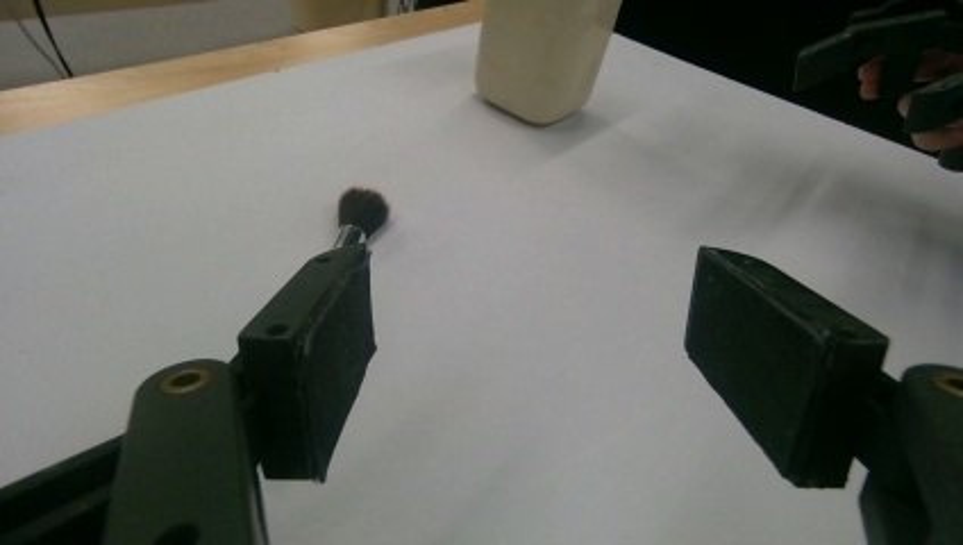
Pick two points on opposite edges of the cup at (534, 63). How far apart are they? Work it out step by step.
Real size ≈ 9.5 cm
Edges: (478, 63), (600, 63)
Size in the image = 600 - 478 = 122 px
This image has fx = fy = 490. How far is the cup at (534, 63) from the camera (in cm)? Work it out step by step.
Distance = focal length * real size / size in the image = 490 * 9.5 / 122 = 38.2 cm
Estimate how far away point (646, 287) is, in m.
0.275
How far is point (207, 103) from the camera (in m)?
0.340
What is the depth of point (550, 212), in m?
0.313
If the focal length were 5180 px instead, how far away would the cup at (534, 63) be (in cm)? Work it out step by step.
Distance = focal length * real size / size in the image = 5180 * 9.5 / 122 = 403.4 cm
